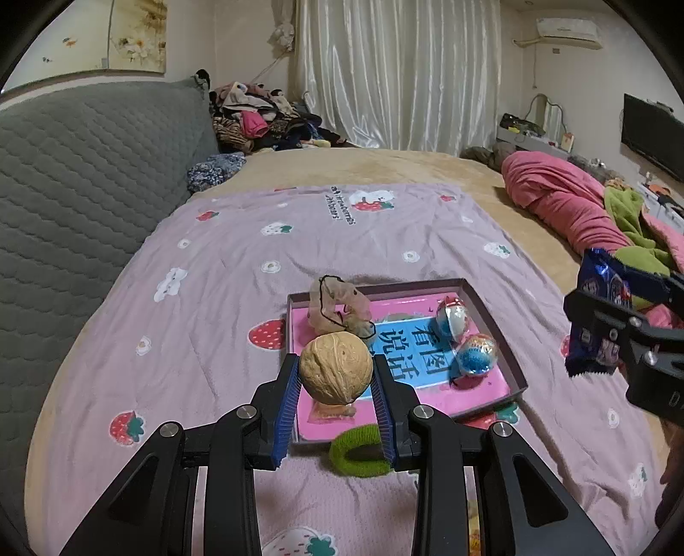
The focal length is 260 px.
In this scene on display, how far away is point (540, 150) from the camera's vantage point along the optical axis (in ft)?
5.50

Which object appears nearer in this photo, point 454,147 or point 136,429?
point 136,429

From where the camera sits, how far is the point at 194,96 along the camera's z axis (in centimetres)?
97.7

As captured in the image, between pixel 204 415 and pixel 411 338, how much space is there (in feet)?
0.98

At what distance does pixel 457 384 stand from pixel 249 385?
271 mm

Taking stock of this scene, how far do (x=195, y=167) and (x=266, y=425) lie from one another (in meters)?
1.23

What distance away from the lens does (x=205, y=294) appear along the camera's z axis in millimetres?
429

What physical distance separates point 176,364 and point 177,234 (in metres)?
0.40

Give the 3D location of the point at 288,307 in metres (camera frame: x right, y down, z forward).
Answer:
(-0.072, 0.021, 0.383)

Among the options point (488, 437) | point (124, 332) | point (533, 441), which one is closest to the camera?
point (488, 437)

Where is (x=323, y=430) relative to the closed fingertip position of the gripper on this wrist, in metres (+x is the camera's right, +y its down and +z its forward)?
(-0.016, 0.122, 0.141)

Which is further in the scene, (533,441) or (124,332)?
(124,332)

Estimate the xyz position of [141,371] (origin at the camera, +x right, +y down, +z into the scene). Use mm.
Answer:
(-292, 117, 300)

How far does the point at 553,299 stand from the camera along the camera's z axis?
1.369 feet

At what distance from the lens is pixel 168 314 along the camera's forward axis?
39.0 cm

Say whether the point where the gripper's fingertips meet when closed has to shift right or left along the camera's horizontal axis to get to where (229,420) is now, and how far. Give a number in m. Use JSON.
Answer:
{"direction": "left", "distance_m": 0.032}

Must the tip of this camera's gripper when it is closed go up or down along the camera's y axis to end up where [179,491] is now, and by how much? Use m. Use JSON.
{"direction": "down", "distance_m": 0.016}

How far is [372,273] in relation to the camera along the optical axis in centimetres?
46.3

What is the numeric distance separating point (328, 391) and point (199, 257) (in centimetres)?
51.2

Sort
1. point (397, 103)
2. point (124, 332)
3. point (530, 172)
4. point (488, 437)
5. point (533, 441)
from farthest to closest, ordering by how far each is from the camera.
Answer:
point (397, 103) → point (530, 172) → point (124, 332) → point (533, 441) → point (488, 437)

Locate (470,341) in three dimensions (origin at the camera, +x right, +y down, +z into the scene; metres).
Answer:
(0.175, 0.063, 0.313)

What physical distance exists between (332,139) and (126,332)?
76.55 inches

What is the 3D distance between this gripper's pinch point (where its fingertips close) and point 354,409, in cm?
19.1

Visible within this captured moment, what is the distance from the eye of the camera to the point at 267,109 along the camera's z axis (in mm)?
1408

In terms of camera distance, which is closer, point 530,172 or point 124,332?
point 124,332

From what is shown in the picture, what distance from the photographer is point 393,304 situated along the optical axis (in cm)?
41.9

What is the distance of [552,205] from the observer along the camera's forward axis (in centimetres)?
61.7
